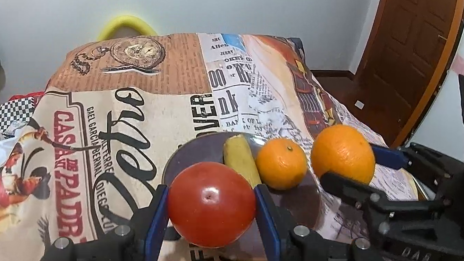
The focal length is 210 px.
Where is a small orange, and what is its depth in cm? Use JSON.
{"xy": [281, 163], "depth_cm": 23.7}
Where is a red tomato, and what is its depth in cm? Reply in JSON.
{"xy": [211, 205], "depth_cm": 9.6}
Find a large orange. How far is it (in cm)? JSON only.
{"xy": [343, 154], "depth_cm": 13.9}
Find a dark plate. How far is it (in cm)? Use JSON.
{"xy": [299, 207], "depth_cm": 23.8}
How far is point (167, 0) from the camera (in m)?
1.002
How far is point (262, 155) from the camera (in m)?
0.253
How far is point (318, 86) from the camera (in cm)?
49.5
